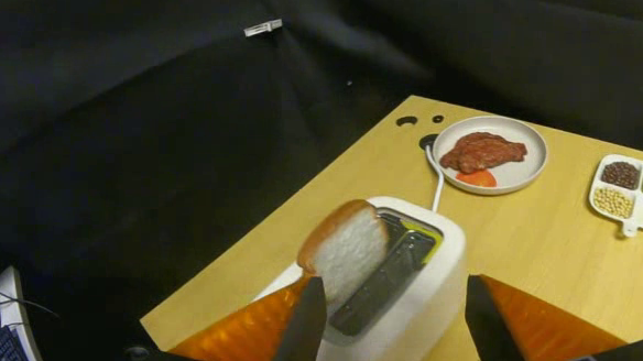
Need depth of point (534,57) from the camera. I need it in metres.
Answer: ~0.547 m.
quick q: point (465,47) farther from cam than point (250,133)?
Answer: No.
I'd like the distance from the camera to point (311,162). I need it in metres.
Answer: ~1.078 m.
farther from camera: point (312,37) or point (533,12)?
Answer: Point (312,37).
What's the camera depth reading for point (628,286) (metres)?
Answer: ~0.315 m.
